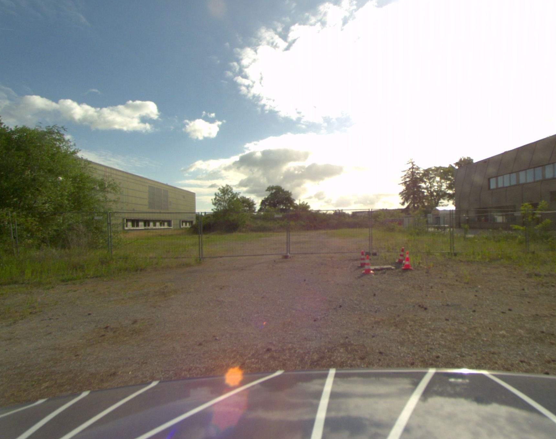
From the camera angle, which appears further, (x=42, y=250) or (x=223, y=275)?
(x=42, y=250)

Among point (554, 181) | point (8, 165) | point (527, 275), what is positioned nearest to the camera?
point (527, 275)

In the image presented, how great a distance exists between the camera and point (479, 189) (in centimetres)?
3825

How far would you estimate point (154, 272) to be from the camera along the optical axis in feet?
36.6

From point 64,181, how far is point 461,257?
1844 centimetres

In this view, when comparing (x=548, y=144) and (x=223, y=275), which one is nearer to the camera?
(x=223, y=275)

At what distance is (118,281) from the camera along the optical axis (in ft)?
31.8

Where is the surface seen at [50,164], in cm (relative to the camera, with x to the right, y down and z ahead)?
(-1006, -250, 1581)

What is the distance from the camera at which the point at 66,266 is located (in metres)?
11.4

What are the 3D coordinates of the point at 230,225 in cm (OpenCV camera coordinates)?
(-692, 99, 5044)

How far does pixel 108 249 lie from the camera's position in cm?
1591

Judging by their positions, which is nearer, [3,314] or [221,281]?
[3,314]

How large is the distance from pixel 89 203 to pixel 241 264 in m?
10.4

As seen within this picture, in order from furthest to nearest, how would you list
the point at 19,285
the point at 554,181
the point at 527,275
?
1. the point at 554,181
2. the point at 19,285
3. the point at 527,275

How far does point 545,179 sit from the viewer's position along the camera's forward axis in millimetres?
26790

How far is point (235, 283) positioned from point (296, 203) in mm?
70898

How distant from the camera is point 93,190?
62.7 feet

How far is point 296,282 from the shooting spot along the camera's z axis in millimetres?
8206

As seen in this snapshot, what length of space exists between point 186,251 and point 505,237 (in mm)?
18817

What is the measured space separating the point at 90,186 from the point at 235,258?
10.6 metres

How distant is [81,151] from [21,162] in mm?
5332

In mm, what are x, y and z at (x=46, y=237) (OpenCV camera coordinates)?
(-10453, 836, 16169)

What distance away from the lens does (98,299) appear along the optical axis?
7.68 metres
